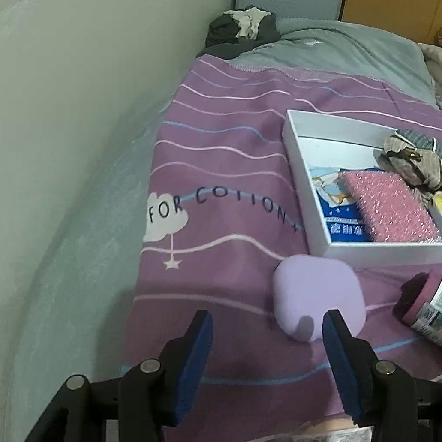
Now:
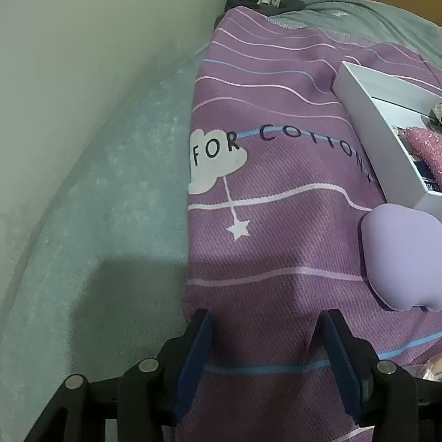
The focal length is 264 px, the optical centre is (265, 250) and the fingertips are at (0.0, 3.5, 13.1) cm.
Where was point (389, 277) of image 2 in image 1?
[291, 317]
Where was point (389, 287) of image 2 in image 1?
[292, 325]
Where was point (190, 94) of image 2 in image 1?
[151, 157]
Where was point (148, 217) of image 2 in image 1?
[112, 269]
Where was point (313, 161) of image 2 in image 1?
[233, 218]
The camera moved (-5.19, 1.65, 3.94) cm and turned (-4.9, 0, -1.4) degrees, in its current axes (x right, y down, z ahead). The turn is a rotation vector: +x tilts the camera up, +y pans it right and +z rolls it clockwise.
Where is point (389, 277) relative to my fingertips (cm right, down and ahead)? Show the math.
Same point in image 1: (291, 317)
Lens distortion: too large to triangulate
Estimated depth ≈ 11.8 cm
Right of the camera ≈ 6.0 cm
Down from the camera ≈ 1.3 cm
Offset = (right, down, depth) − fingertips = (6.0, 1.3, 11.8) − (0.0, 3.5, 13.1) = (6.0, -2.2, -1.3) cm
Between the fingers? no
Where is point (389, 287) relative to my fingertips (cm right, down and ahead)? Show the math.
Same point in image 1: (292, 325)
Lens distortion: too large to triangulate
Estimated depth ≈ 11.9 cm
Right of the camera ≈ 6.1 cm
Down from the camera ≈ 1.8 cm
Offset = (right, down, depth) − fingertips = (6.1, 1.8, 11.9) − (0.0, 3.5, 13.1) = (6.1, -1.7, -1.2) cm
Between the fingers? no
